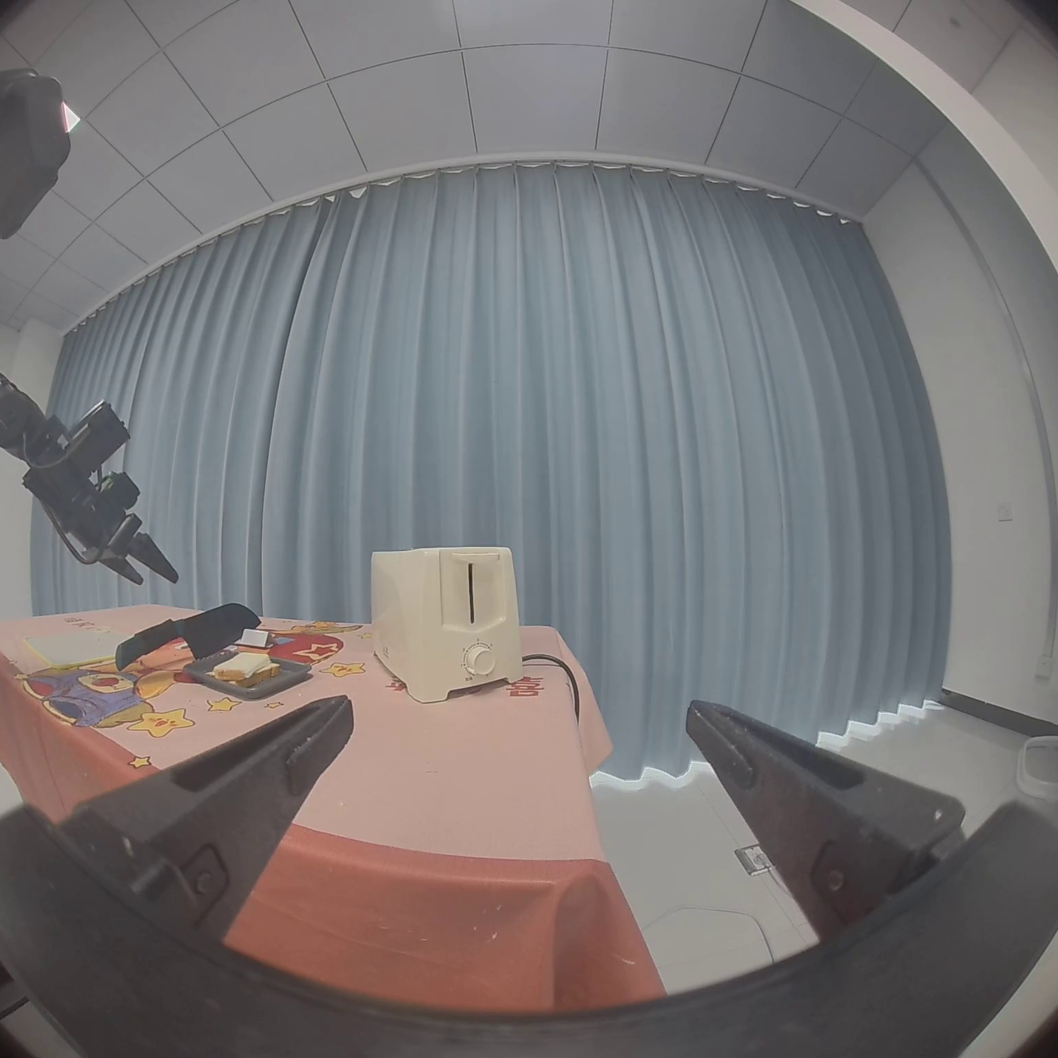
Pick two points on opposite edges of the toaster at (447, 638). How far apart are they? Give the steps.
True size ≈ 15.1 cm
Opposite edges: (440, 548), (451, 690)
Size in the image = sqrt((451 - 440)^2 + (690 - 548)^2) = 142 px
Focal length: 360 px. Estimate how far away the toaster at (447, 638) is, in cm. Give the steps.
Distance from the camera = focal length * true size / size in the image = 360 * 15.1 / 142 = 38.3 cm
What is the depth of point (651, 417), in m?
1.265
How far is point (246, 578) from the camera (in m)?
1.253
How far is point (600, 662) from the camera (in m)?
1.221
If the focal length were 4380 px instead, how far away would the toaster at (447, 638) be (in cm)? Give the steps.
Distance from the camera = focal length * true size / size in the image = 4380 * 15.1 / 142 = 465.8 cm
